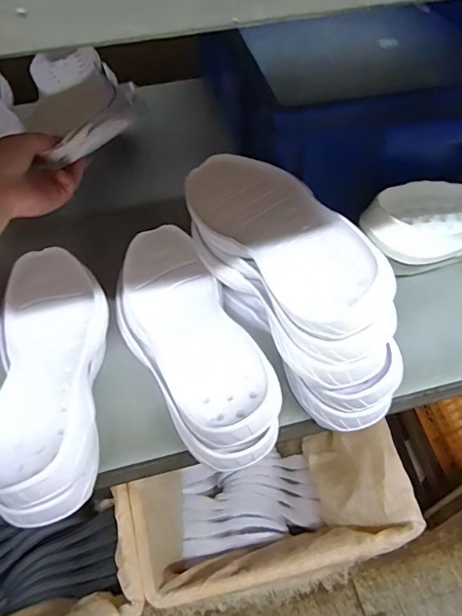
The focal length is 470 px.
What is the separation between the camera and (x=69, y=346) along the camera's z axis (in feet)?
1.461

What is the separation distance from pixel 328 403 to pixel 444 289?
0.220 metres

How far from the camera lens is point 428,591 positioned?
1.187 m

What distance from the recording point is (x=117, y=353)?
0.485 m

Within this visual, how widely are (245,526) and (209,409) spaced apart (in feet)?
2.466

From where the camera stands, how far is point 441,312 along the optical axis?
1.663ft

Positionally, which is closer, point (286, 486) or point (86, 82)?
point (86, 82)

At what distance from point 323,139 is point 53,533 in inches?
38.71

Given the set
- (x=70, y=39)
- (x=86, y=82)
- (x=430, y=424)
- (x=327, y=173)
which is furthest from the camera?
(x=430, y=424)

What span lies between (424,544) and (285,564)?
2.230 feet

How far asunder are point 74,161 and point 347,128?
0.924 feet

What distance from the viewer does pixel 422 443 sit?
1.309 m

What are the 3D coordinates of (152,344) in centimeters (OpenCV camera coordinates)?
(-7.6, 3.6, 46.0)

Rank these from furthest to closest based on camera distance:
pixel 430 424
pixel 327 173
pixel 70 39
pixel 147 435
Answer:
pixel 430 424
pixel 327 173
pixel 147 435
pixel 70 39

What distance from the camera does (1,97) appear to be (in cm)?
66.3

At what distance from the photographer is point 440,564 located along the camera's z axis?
122.6cm

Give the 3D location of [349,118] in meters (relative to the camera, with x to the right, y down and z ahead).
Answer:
(0.116, -0.186, 0.462)

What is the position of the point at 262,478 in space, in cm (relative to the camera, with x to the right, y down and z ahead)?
(7.2, 39.5, 109.6)

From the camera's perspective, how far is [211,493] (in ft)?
3.760

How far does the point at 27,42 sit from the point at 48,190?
0.355 meters

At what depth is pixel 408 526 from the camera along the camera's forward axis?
0.787 meters

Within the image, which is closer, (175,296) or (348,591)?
(175,296)

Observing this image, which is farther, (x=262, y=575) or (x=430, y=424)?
(x=430, y=424)
